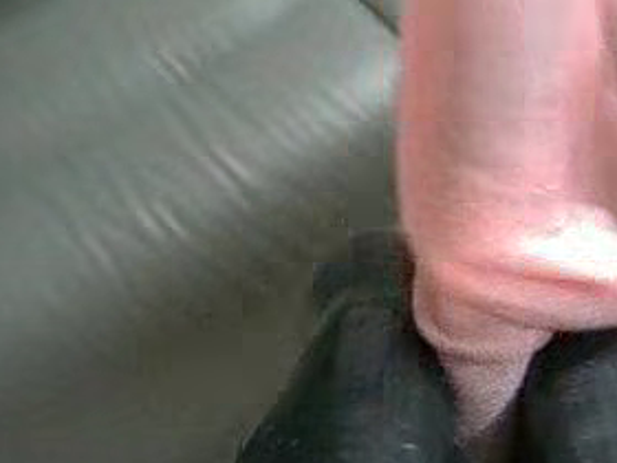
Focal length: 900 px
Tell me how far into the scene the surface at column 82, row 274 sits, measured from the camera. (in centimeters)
about 70.4 cm

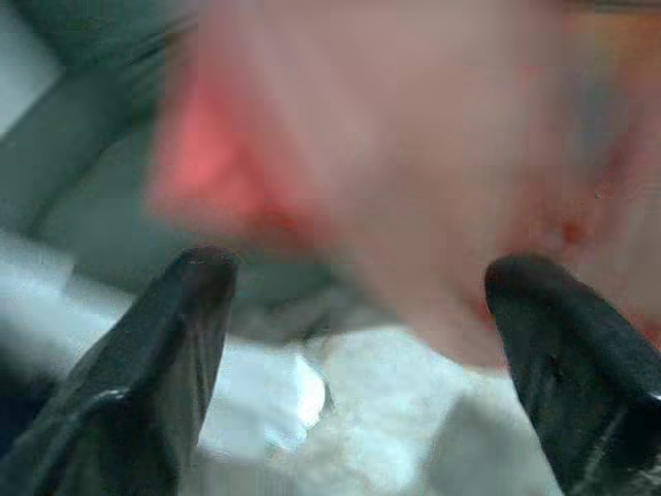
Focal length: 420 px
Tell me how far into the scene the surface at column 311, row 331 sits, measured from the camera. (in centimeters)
about 93.7 cm

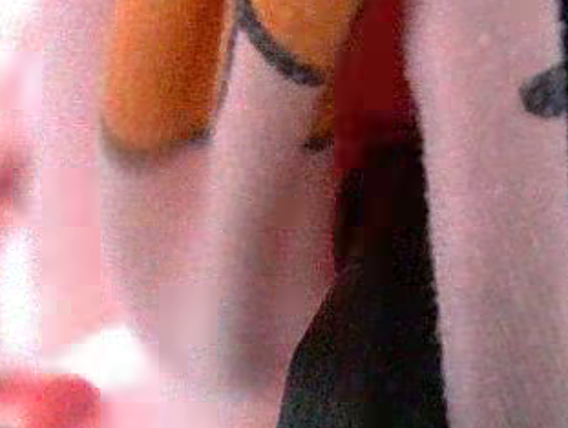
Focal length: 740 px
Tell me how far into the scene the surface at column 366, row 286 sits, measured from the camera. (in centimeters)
about 6.8 cm

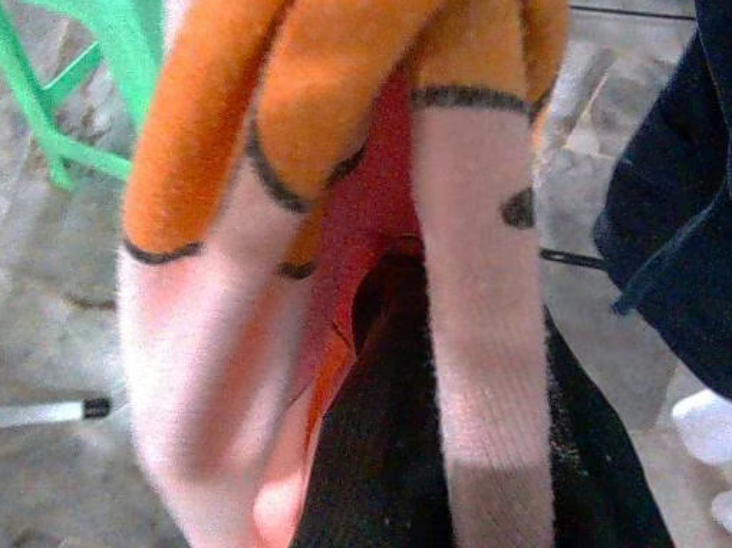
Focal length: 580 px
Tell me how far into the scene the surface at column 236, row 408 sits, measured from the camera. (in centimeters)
about 7.9 cm

